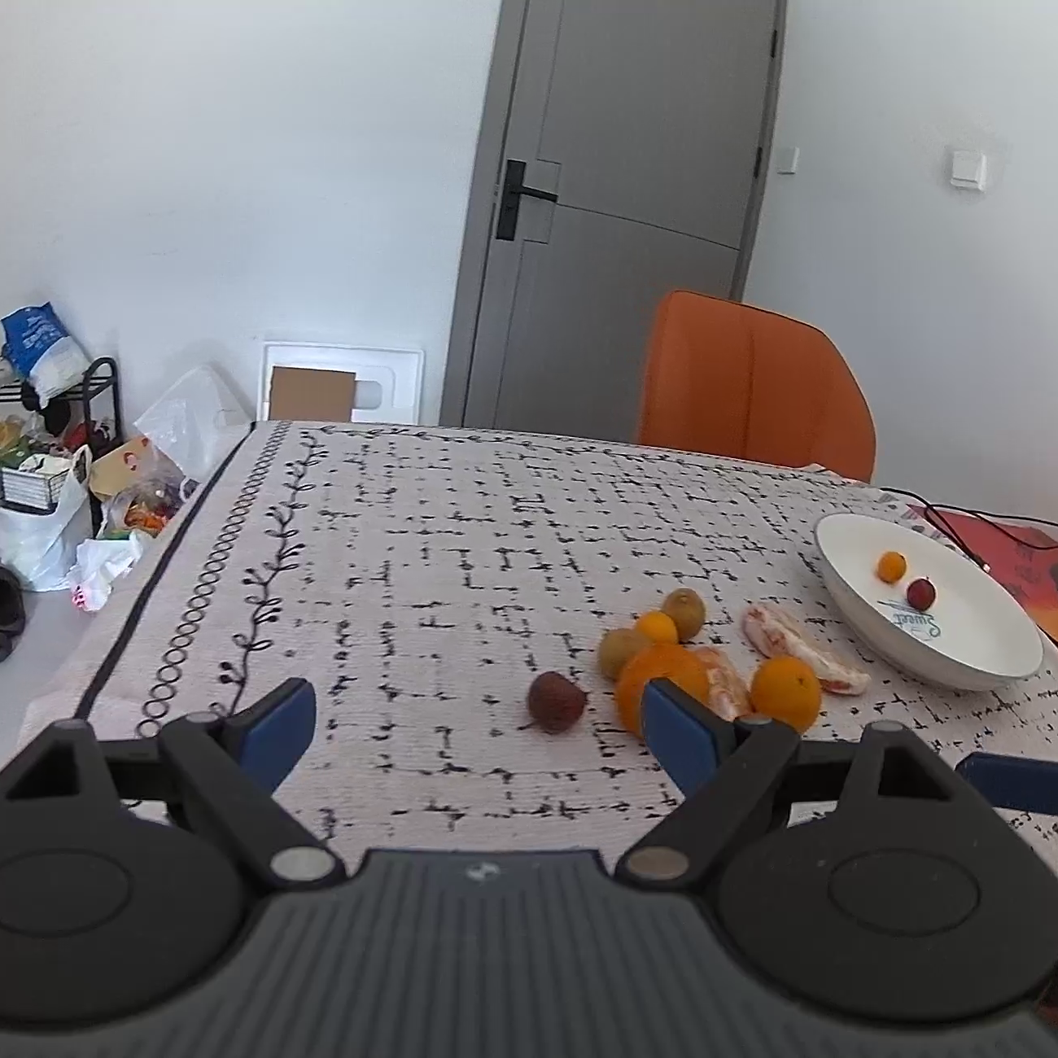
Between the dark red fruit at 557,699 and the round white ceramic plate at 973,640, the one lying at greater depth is the round white ceramic plate.
